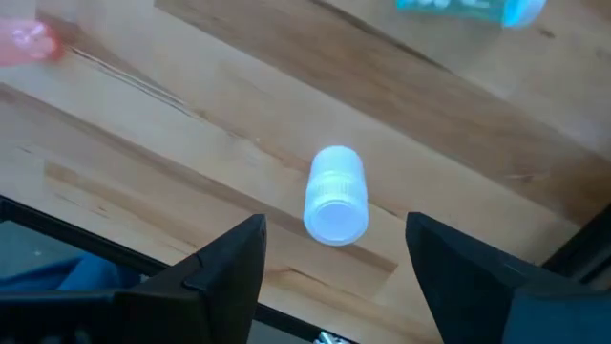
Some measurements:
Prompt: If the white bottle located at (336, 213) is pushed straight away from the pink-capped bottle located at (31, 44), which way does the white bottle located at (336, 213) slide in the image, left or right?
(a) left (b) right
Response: (b)

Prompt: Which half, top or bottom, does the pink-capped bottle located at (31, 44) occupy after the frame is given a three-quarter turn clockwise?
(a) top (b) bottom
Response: (b)

